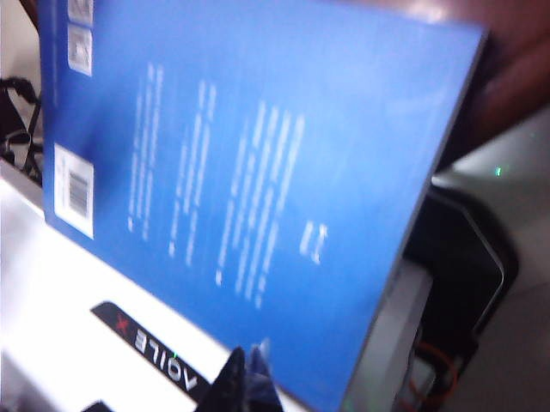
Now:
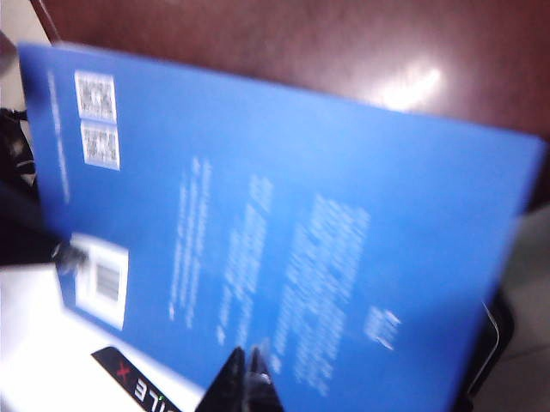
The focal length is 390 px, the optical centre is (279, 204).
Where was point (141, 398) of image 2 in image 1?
[142, 349]
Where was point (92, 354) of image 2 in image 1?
[91, 310]
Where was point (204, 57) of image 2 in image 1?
out of view
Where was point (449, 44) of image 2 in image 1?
out of view
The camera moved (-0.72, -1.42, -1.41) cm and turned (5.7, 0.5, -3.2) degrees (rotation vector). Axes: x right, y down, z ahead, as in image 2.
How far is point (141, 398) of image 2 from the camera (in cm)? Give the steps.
Match in image 1: (142, 349)
Lens distortion: small
Corrected for the turn = (142, 349) rotated by (-5.7, -0.5, 3.2) degrees = (123, 387)
Parallax in x = 123 - 141 = -18 px
Pixels from centre = 123 - 279 = -156 px
Depth = (focal length × move right - pixels from centre × move ahead) / parallax = (390 × (-0.72) - (-156) × (-1.41)) / (-18) = (-280.8 - 219.96) / (-18) = -500.76 / (-18) = 27.8 cm
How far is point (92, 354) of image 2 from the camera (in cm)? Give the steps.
Match in image 1: (91, 310)
Lens distortion: small
Corrected for the turn = (91, 310) rotated by (-5.7, -0.5, 3.2) degrees = (74, 342)
Parallax in x = 74 - 92 = -18 px
Pixels from centre = 74 - 279 = -205 px
Depth = (focal length × move right - pixels from centre × move ahead) / parallax = (390 × (-0.72) - (-205) × (-1.41)) / (-18) = (-280.8 - 289.05) / (-18) = -569.85 / (-18) = 31.7 cm
